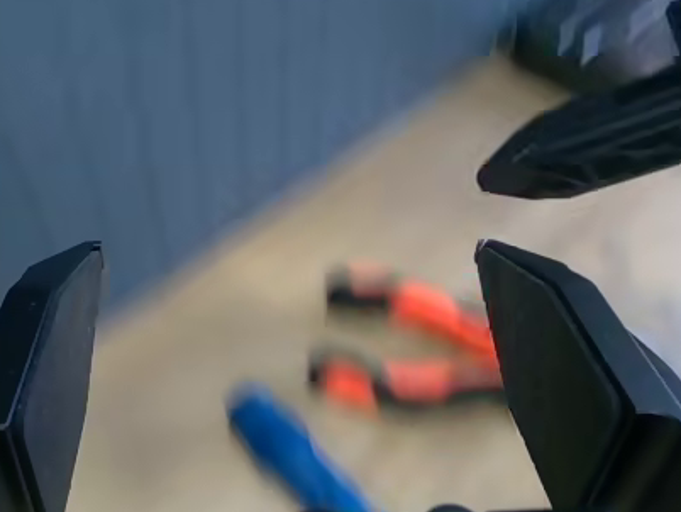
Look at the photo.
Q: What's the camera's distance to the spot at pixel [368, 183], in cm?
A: It's 38.9 cm away.
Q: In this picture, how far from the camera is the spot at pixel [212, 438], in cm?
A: Around 27.8 cm.
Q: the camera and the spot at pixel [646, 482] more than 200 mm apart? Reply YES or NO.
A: NO
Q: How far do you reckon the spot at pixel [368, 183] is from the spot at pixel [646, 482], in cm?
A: That's roughly 30.8 cm.
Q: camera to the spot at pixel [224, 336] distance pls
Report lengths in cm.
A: 31.0 cm from the camera.
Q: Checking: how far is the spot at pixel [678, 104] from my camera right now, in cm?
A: The spot at pixel [678, 104] sits about 22.9 cm away.
